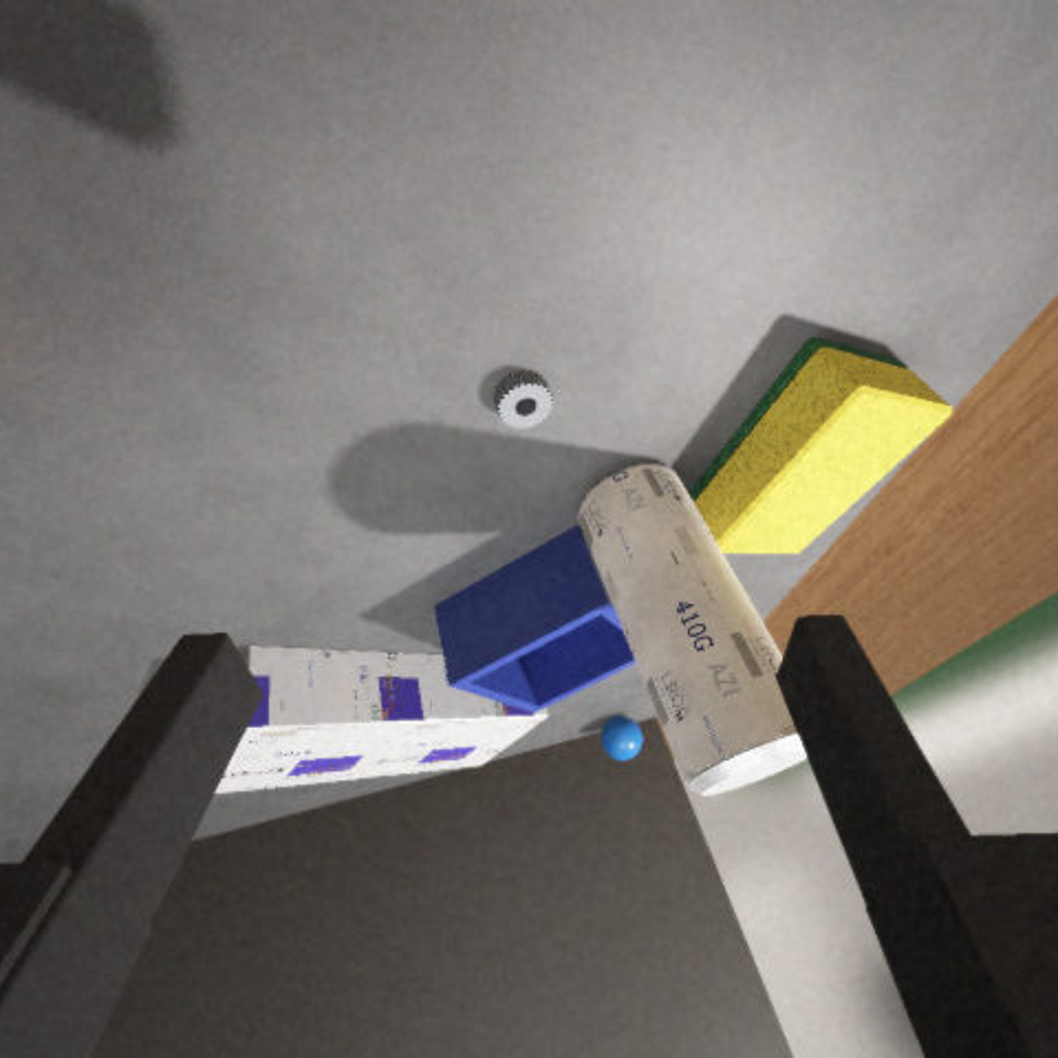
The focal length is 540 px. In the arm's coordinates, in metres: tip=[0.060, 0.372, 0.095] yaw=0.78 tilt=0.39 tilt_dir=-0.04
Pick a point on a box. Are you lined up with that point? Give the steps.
Box: pixel (362, 719)
Spot straight below the gripper: (430, 334)
Error right in the picture: about -0.084 m
Error up in the picture: about -0.186 m
Picture right, in the arm's axes = (cos(yaw), sin(yaw)) = (cos(0.78), sin(0.78)) = (0.711, 0.703)
Picture up, in the arm's axes = (-sin(yaw), cos(yaw)) = (-0.703, 0.711)
Move = error right * picture right + error up * picture up = -0.084 * (0.711, 0.703) + (-0.186) * (-0.703, 0.711) = (0.071, -0.191) m
New position = tip + move = (0.060, 0.372) + (0.071, -0.191) = (0.131, 0.181) m
Distance to move = sqrt(0.071^2 + (-0.191)^2) = 0.204 m
Lined up (within 0.02 m)? 0.204 >= 0.02, so no
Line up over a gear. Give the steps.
Gear: pixel (525, 408)
Spot straight below the gripper: (430, 334)
Error right in the picture: about 0.026 m
Error up in the picture: about -0.035 m
Picture right, in the arm's axes = (cos(yaw), sin(yaw)) = (cos(0.78), sin(0.78)) = (0.711, 0.703)
Picture up, in the arm's axes = (-sin(yaw), cos(yaw)) = (-0.703, 0.711)
Move = error right * picture right + error up * picture up = 0.026 * (0.711, 0.703) + (-0.035) * (-0.703, 0.711) = (0.043, -0.007) m
New position = tip + move = (0.060, 0.372) + (0.043, -0.007) = (0.103, 0.365) m
Distance to move = sqrt(0.043^2 + (-0.007)^2) = 0.044 m
Already lined up (within 0.02 m)? 0.044 >= 0.02, so no
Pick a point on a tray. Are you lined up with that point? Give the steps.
Tray: pixel (530, 618)
Spot straight below the gripper: (430, 334)
Error right in the picture: about 0.013 m
Error up in the picture: about -0.138 m
Picture right, in the arm's axes = (cos(yaw), sin(yaw)) = (cos(0.78), sin(0.78)) = (0.711, 0.703)
Picture up, in the arm's axes = (-sin(yaw), cos(yaw)) = (-0.703, 0.711)
Move = error right * picture right + error up * picture up = 0.013 * (0.711, 0.703) + (-0.138) * (-0.703, 0.711) = (0.106, -0.089) m
New position = tip + move = (0.060, 0.372) + (0.106, -0.089) = (0.166, 0.283) m
Distance to move = sqrt(0.106^2 + (-0.089)^2) = 0.138 m
Lined up (within 0.02 m)? 0.138 >= 0.02, so no
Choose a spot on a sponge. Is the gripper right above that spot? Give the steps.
Sponge: pixel (814, 448)
Spot straight below the gripper: (430, 334)
Error right in the picture: about 0.139 m
Error up in the picture: about -0.060 m
Picture right, in the arm's axes = (cos(yaw), sin(yaw)) = (cos(0.78), sin(0.78)) = (0.711, 0.703)
Picture up, in the arm's axes = (-sin(yaw), cos(yaw)) = (-0.703, 0.711)
Move = error right * picture right + error up * picture up = 0.139 * (0.711, 0.703) + (-0.060) * (-0.703, 0.711) = (0.141, 0.055) m
New position = tip + move = (0.060, 0.372) + (0.141, 0.055) = (0.201, 0.427) m
Distance to move = sqrt(0.141^2 + 0.055^2) = 0.151 m
Lined up (within 0.02 m)? 0.151 >= 0.02, so no
